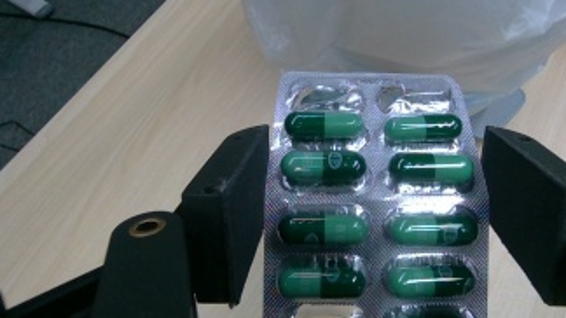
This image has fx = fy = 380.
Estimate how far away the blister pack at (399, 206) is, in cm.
8.2
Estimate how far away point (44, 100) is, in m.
1.27
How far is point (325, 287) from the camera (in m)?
0.08
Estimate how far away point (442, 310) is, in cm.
7.8
